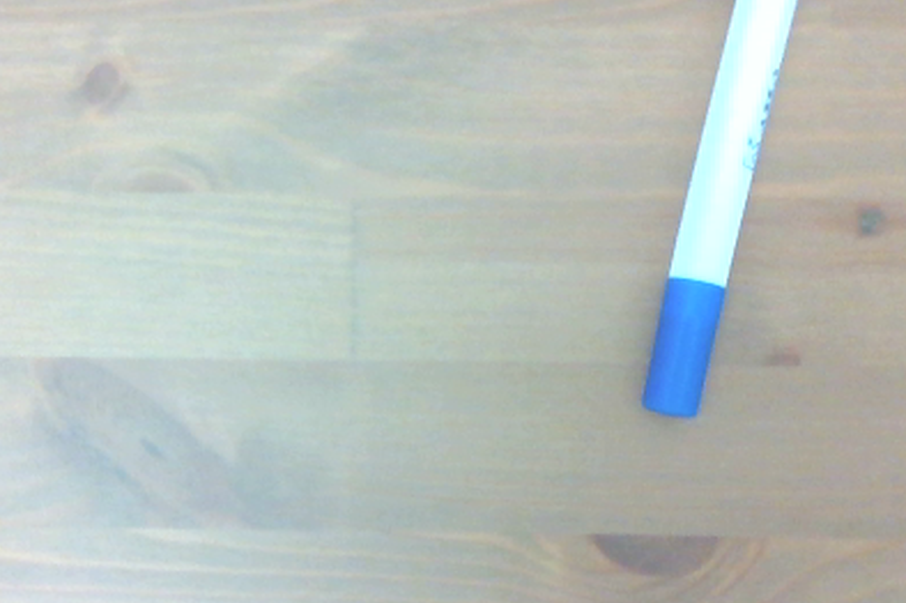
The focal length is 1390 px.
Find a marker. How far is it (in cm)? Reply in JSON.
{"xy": [723, 171], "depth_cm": 36.7}
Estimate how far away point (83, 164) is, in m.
0.37
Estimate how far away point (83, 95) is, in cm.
37.5
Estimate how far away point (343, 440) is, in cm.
36.8
